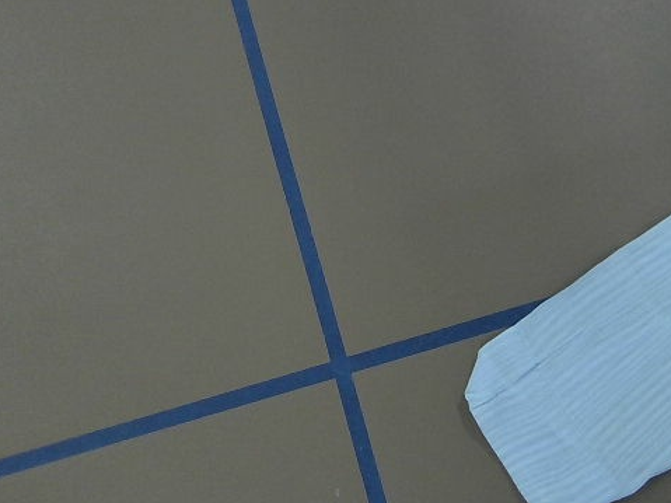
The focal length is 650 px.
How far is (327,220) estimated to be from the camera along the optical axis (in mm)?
404

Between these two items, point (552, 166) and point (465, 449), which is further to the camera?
point (552, 166)

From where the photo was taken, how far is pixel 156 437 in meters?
0.387

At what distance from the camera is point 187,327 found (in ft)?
1.305

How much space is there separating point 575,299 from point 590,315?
0.013 metres

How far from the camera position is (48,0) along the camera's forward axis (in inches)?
17.45

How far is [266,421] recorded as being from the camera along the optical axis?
38.5cm

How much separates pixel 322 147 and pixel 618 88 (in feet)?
0.634

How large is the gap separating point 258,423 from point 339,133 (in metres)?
0.184

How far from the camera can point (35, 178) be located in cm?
42.1

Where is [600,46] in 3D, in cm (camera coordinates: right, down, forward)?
(17.2, -13.3, 41.4)

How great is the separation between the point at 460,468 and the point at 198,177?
0.237 m

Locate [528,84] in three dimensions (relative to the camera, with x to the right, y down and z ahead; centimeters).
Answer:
(12.4, -10.7, 41.2)

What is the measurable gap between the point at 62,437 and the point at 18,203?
14.7 cm

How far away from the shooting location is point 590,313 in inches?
15.00

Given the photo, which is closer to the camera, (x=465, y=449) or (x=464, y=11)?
(x=465, y=449)

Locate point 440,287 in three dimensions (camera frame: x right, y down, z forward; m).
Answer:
(0.064, 0.022, 0.392)

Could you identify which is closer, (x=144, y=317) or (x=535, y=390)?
(x=535, y=390)

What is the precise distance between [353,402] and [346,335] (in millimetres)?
39

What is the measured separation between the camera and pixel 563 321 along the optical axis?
0.381 m

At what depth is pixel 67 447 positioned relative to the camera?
1.277ft
